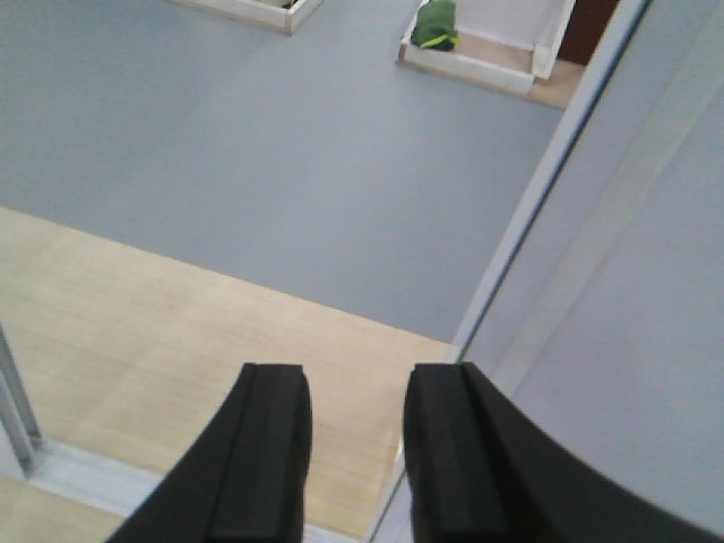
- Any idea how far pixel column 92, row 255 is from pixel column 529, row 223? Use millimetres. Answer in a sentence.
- The straight-line distance between pixel column 92, row 255 and pixel column 529, row 223 is 1384 mm.
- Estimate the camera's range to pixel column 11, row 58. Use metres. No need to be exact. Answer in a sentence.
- The distance from the camera to pixel column 11, row 58 is 2.21 m.
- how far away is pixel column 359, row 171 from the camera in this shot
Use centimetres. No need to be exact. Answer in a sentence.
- Relative to the camera, pixel column 359, row 171 sits at a depth of 201 cm.
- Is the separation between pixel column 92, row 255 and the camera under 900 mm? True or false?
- False
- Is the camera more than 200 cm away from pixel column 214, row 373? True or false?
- False
